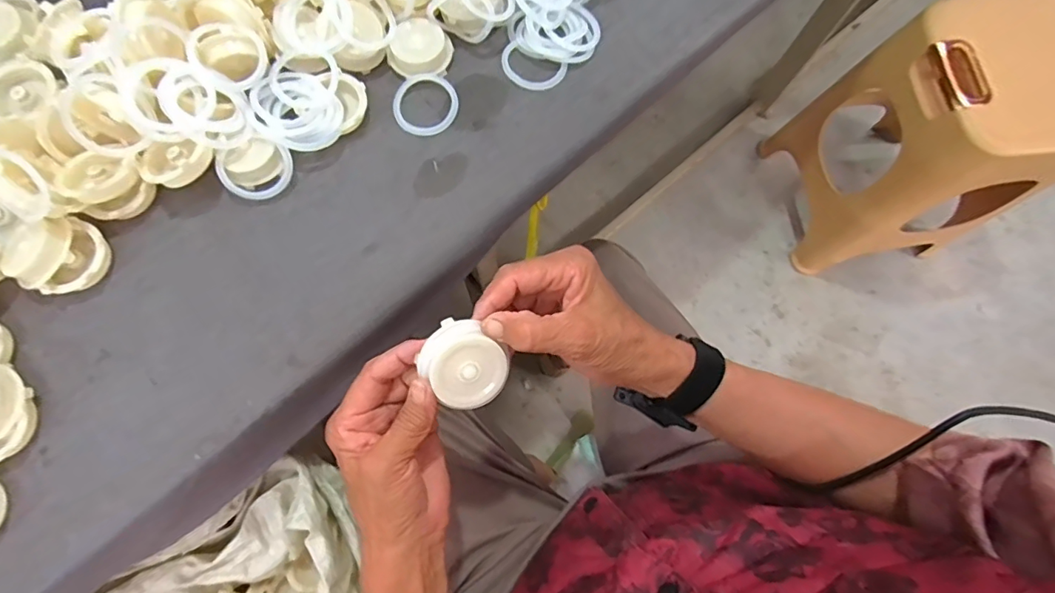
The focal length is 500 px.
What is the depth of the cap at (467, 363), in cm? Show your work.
Opposite edges: (430, 335), (496, 396)
Real span ≈ 5.7 cm
Apparent span = √((496 - 430)² + (396 - 335)²) = 90 px
Depth = focal length × real span / apparent span = 500 × 5.7 / 90 = 31.7 cm
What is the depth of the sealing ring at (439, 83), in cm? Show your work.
Opposite edges: (392, 104), (459, 104)
Real span ≈ 6.0 cm
Apparent span = 459 - 392 = 67 px
Depth = focal length × real span / apparent span = 500 × 6.0 / 67 = 44.8 cm
